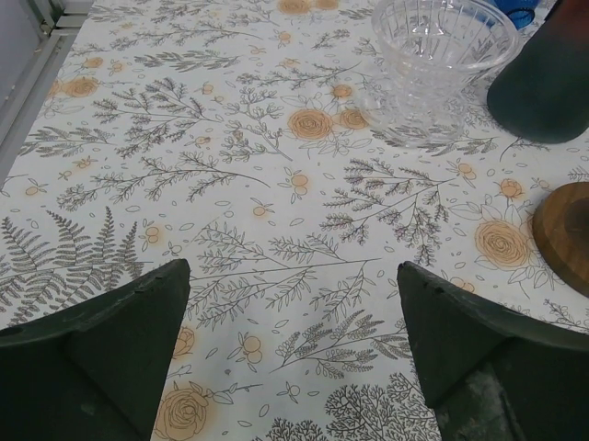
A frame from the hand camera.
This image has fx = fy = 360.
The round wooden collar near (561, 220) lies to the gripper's right.
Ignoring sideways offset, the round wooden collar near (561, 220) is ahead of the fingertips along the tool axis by 8.7 centimetres.
